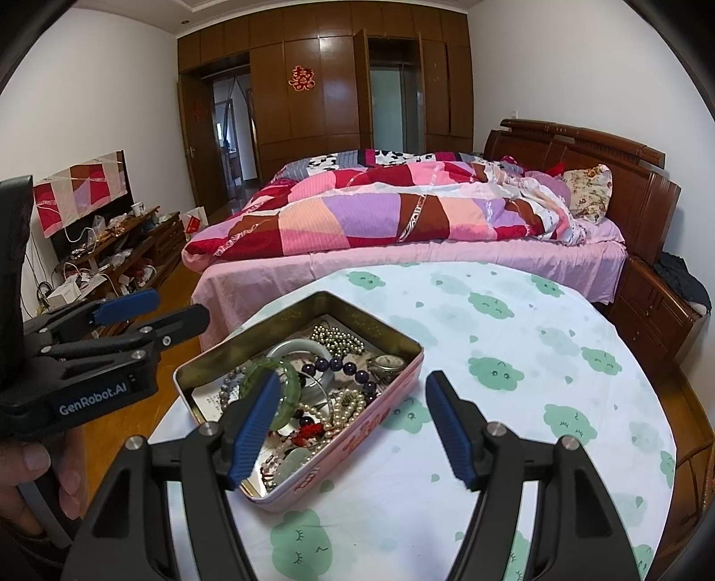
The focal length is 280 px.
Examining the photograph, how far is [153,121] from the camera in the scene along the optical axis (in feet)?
5.677

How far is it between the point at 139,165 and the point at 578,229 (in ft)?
10.292

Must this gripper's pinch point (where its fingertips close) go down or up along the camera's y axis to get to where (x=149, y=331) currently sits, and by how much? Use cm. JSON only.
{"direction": "up", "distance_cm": 2.4}

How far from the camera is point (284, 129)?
2.618 metres

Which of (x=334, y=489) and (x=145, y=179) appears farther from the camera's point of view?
(x=145, y=179)

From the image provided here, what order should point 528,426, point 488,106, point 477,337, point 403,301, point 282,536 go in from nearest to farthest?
point 282,536, point 528,426, point 477,337, point 403,301, point 488,106

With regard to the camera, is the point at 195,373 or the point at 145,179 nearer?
the point at 195,373

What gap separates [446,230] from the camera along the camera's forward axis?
0.853 metres

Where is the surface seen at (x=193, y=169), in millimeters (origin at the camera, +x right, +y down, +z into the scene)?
(-1906, -1669, 2666)

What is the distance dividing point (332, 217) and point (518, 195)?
91.3cm

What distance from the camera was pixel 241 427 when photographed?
0.077 metres

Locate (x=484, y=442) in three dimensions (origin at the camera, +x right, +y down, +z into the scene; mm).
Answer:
(42, 43, 70)

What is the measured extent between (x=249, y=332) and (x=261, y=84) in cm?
331.1

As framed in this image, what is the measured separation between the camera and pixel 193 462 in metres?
0.058

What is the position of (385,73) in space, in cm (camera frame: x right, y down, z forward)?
(51.7, -326.1, 279.4)

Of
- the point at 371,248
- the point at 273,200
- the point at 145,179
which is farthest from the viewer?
the point at 145,179

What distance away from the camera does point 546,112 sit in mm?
1377

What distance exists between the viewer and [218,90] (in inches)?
112.40

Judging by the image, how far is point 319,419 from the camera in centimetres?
21.1

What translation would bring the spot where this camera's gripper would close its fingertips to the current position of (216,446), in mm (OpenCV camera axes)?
(-42, 7, -60)

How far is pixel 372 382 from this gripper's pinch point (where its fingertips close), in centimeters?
12.7

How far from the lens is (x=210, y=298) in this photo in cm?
82.7

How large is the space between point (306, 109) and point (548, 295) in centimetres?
317.6

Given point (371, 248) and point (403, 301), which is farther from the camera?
point (371, 248)

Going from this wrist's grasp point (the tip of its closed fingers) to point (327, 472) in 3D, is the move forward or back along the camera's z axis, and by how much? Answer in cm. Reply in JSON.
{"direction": "forward", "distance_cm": 5.8}

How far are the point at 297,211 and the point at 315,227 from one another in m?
0.104

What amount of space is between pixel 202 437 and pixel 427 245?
87.3cm
